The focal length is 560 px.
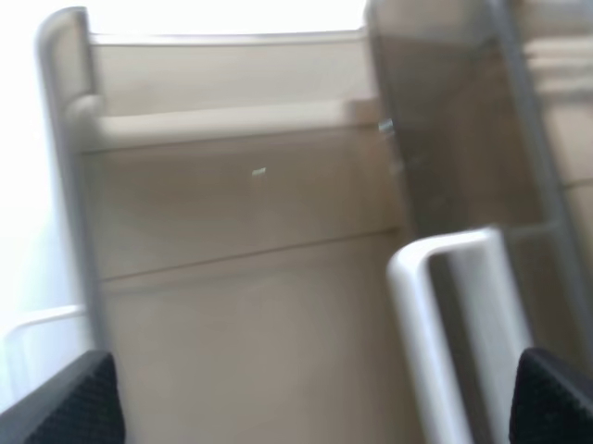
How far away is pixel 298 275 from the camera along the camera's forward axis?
12.27 inches

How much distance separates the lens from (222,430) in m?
0.290

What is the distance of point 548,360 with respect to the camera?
107mm

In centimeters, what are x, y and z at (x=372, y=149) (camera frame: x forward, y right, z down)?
(33.3, 4.3, -4.4)

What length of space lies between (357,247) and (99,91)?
160 millimetres

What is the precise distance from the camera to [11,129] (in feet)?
0.906

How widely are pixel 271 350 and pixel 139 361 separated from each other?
0.067 meters

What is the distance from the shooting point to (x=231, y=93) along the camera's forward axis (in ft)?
1.004

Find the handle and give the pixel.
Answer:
(423, 319)

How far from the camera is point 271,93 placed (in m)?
0.316

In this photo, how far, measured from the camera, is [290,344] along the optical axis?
30.6 cm

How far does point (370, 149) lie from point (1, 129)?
0.638 feet

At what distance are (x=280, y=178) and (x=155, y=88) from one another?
0.081m

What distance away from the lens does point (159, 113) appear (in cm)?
29.7

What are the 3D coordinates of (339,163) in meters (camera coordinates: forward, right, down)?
(0.326, 0.024, -0.035)
